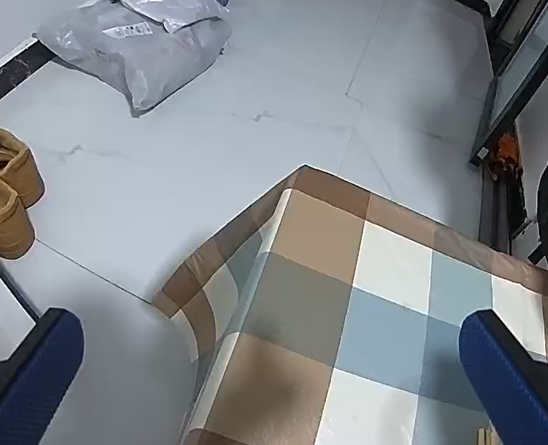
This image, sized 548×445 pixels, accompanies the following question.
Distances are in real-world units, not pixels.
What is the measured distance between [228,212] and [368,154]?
1.245ft

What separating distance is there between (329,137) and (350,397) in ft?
2.63

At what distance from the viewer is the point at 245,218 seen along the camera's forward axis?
36.5 cm

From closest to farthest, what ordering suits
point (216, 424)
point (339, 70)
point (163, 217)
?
point (216, 424)
point (163, 217)
point (339, 70)

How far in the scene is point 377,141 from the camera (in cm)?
101.5

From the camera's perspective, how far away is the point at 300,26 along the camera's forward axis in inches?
49.64

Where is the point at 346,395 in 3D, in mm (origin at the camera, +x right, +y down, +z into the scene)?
(40, 97, 232)

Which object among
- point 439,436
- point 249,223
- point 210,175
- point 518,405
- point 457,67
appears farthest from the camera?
point 457,67

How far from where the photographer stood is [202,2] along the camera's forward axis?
94.4 cm

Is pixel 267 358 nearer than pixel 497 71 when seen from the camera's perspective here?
Yes

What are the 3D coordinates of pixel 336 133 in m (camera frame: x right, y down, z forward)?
(0.144, -0.202, 0.991)

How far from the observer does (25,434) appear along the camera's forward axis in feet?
0.23

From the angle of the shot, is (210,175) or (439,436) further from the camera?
(210,175)

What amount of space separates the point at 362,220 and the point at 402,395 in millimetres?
128

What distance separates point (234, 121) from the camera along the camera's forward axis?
36.37 inches

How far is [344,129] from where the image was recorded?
1011 mm

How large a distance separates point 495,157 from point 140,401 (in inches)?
38.28

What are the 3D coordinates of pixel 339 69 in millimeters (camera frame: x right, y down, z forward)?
(181, -420, 1163)

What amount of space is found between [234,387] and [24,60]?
88.8cm

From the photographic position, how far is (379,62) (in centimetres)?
125.1

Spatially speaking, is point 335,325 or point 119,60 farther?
point 119,60

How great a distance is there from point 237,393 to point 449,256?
191mm

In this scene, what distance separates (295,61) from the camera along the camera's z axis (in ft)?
3.70
